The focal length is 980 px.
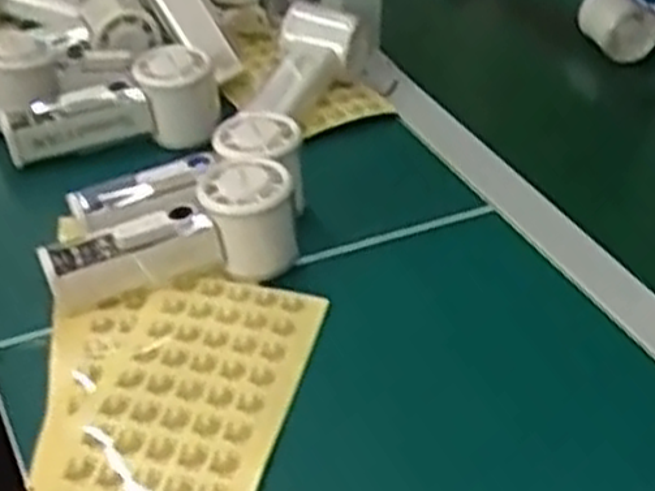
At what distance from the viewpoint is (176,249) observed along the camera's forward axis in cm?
60.4

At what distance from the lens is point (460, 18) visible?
1.200 m

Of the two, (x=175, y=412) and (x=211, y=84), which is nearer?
(x=175, y=412)

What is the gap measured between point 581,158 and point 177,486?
64.7 cm

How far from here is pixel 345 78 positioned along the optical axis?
2.651 feet

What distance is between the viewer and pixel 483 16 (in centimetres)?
120.6

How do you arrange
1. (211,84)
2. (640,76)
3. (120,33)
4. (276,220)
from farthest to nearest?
(640,76)
(120,33)
(211,84)
(276,220)

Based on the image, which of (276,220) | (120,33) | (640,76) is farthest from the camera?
(640,76)

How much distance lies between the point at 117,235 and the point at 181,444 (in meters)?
0.145

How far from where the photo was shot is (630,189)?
39.14 inches

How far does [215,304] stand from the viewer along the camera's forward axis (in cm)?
60.4

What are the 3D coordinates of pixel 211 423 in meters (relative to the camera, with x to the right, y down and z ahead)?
(-0.061, 0.094, 0.518)

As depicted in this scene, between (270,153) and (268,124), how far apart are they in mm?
20

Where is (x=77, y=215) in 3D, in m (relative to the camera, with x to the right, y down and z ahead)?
(-0.159, -0.018, 0.640)

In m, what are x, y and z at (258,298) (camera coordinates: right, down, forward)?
(-0.042, 0.033, 0.609)

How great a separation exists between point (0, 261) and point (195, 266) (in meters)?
0.302

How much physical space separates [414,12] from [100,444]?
80.9 centimetres

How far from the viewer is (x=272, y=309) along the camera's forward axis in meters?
0.599

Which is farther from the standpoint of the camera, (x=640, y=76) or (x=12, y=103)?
(x=640, y=76)

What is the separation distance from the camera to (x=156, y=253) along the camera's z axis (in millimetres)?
599

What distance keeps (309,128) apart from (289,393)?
291 millimetres

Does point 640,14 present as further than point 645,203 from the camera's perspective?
No

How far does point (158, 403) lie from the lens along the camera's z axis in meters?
0.531
